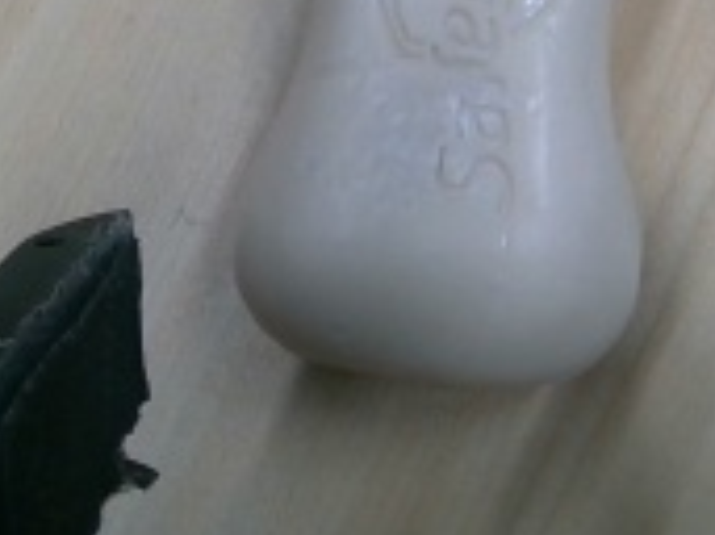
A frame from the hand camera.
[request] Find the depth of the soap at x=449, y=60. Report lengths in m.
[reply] Around 0.107 m.
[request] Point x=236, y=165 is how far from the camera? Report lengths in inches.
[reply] Around 5.6 in.
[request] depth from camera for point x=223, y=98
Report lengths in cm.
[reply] Around 14.4 cm.
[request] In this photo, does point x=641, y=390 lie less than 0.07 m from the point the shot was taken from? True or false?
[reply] False.
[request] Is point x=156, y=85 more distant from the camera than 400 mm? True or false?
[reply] False.
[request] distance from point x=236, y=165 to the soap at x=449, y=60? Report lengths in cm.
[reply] Around 4.7 cm.
